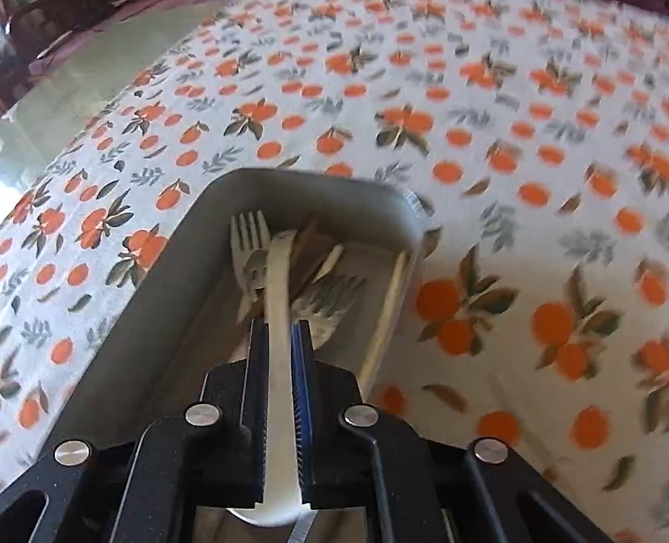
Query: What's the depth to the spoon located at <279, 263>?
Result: approximately 22.0 cm
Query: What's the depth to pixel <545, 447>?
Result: approximately 16.5 cm
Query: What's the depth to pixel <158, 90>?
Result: approximately 43.5 cm
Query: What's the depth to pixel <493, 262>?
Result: approximately 22.6 cm
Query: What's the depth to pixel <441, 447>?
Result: approximately 7.9 cm
